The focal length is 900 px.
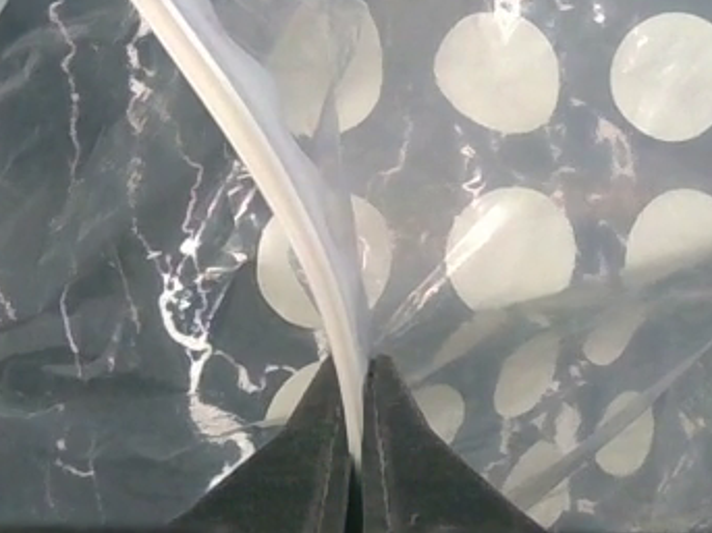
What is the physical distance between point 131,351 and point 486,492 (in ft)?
0.911

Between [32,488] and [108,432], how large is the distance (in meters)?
0.038

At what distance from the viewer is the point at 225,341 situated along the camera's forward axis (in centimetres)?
34.7

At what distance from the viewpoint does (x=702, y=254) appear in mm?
316

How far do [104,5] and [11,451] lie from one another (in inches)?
7.05

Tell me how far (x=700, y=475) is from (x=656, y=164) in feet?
0.371

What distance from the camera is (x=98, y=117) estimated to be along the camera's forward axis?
35.4cm

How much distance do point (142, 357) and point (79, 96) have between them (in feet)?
0.346

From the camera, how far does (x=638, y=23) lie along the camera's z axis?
313mm

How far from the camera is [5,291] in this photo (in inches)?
13.91

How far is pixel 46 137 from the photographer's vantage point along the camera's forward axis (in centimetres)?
35.5

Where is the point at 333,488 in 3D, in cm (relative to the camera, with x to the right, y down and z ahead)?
(-0.2, 2.2, 9.1)

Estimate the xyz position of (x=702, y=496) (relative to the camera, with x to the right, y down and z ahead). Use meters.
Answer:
(0.125, 0.083, 0.322)

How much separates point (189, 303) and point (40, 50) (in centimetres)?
11.6

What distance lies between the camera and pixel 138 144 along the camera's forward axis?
35.2cm

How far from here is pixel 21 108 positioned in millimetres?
354

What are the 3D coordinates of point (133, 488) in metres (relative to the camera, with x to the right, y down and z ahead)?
(-0.086, 0.086, 0.349)

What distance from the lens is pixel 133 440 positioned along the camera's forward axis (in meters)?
0.350
